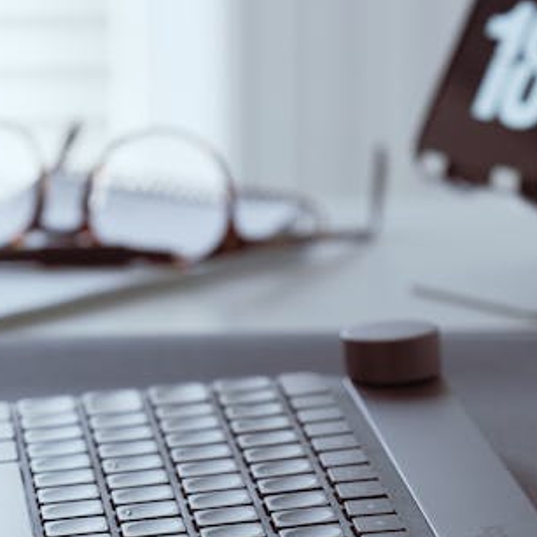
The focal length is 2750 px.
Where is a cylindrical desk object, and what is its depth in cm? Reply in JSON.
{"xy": [392, 352], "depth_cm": 88.5}
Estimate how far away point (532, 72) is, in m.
1.115
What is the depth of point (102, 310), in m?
1.099
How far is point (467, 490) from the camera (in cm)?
78.0
